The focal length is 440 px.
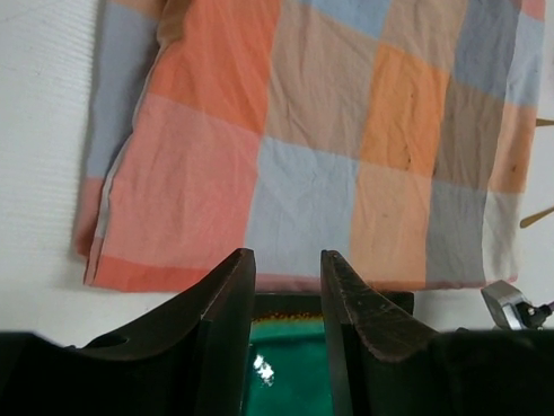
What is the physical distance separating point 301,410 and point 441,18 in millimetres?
376

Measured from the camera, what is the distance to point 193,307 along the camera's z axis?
0.09 m

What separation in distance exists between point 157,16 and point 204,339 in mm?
249

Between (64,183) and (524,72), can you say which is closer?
(64,183)

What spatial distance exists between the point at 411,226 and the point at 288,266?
5.71 inches

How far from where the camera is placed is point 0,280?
0.817 ft

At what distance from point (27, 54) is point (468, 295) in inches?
18.80

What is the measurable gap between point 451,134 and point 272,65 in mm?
222

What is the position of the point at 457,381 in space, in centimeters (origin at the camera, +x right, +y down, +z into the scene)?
(1.4, 1.4, 3.3)

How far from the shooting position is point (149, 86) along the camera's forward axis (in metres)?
0.27

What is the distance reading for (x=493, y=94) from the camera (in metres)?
0.47

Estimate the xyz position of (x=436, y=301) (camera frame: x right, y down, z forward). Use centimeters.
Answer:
(17.1, 10.1, 46.6)

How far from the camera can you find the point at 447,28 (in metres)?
0.42

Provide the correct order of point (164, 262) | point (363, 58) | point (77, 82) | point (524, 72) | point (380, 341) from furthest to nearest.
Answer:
point (524, 72)
point (363, 58)
point (164, 262)
point (77, 82)
point (380, 341)

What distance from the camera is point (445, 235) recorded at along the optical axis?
1.475ft

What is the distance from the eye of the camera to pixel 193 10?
27.4cm

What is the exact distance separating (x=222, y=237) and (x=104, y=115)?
4.33 inches

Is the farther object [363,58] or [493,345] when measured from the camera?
[363,58]

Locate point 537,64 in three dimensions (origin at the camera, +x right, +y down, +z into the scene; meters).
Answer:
(0.308, -0.170, 0.502)

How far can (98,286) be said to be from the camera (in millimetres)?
259

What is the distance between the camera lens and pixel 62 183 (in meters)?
0.26

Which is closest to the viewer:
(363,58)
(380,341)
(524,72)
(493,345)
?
(493,345)

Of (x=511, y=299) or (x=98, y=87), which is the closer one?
(x=98, y=87)
